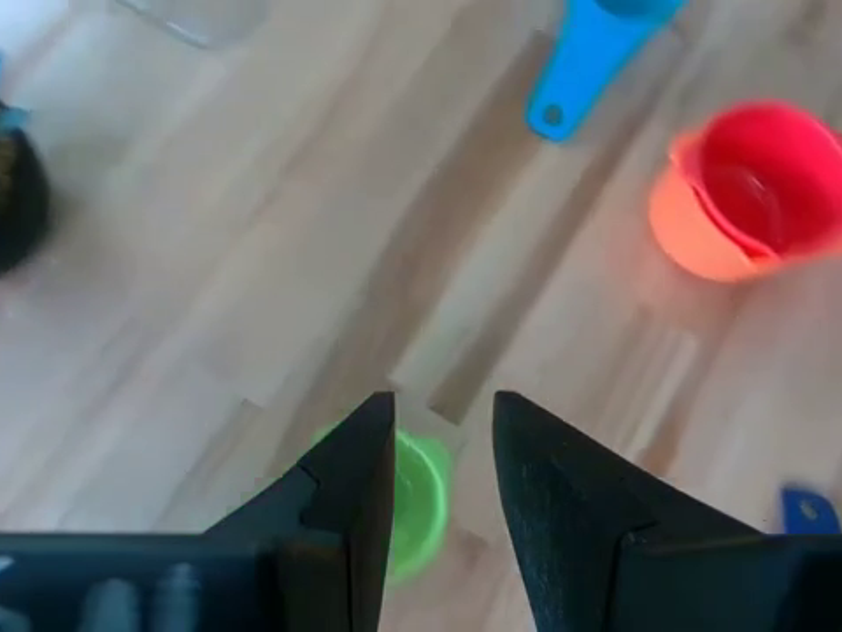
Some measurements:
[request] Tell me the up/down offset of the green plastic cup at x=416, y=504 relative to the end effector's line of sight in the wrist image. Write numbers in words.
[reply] down by eleven centimetres
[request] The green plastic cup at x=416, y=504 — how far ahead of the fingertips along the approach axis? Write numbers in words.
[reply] twelve centimetres
